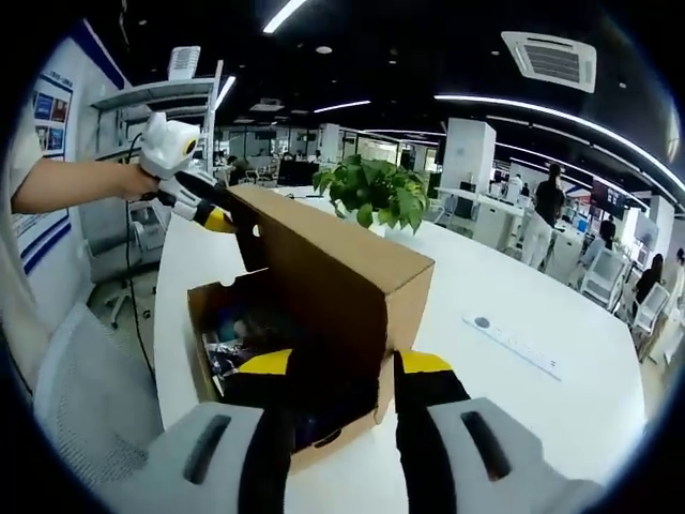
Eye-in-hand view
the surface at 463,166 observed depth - 184 inches.
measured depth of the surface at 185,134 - 8 inches.
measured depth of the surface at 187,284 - 18 inches.
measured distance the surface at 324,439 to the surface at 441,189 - 149 inches.
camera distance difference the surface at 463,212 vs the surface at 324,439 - 170 inches.
